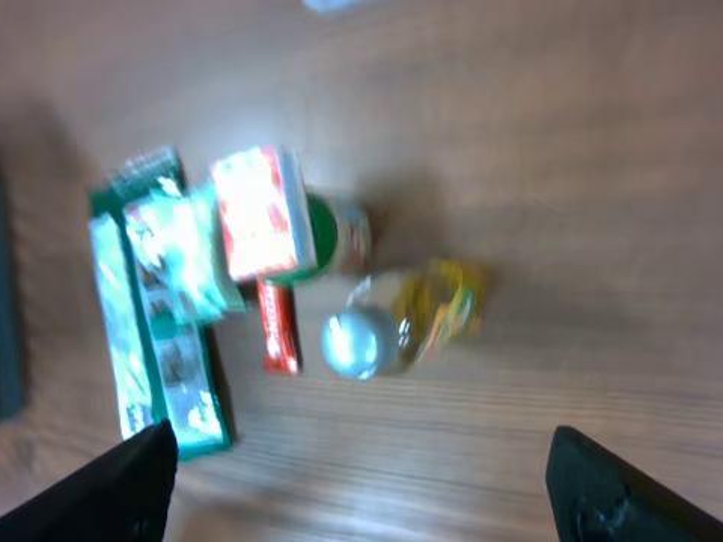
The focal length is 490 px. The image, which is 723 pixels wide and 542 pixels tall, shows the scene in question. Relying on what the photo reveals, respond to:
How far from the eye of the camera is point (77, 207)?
54.1cm

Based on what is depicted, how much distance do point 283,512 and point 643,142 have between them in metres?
0.411

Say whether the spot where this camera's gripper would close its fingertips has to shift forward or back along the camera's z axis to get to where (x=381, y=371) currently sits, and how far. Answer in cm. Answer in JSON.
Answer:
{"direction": "forward", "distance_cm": 12.8}

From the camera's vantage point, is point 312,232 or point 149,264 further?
point 149,264

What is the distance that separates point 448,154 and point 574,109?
8.7 centimetres

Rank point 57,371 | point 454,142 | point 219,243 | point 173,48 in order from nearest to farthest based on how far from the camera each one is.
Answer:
point 454,142, point 219,243, point 173,48, point 57,371

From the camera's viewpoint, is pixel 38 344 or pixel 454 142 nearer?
pixel 454 142

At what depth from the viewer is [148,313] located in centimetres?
47.6

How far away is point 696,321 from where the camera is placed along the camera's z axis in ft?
0.958

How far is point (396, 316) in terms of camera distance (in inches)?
9.23

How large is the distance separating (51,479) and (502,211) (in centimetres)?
62.2

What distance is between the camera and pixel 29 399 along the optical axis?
60.8 centimetres

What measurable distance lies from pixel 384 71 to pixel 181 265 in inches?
9.25

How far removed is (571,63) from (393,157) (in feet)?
0.440

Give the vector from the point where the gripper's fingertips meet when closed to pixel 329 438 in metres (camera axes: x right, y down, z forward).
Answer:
(-0.027, 0.108, 0.319)

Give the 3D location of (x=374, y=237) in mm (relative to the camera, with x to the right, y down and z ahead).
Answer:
(10, -26, 382)

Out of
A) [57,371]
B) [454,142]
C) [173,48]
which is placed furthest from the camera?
[57,371]

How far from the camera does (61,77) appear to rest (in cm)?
54.2

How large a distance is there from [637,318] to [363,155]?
0.733 feet

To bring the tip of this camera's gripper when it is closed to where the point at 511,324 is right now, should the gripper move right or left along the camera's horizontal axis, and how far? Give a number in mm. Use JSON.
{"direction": "right", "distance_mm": 105}

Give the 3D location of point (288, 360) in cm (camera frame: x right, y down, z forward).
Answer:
(-6.2, 7.6, 41.7)

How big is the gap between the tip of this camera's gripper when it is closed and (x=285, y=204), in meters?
0.211

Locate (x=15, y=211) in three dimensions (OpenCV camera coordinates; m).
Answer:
(-0.425, -0.073, 0.595)

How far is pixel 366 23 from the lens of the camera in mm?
375

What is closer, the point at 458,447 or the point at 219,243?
the point at 458,447

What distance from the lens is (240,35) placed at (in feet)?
1.407

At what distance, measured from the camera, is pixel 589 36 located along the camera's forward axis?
0.308 meters
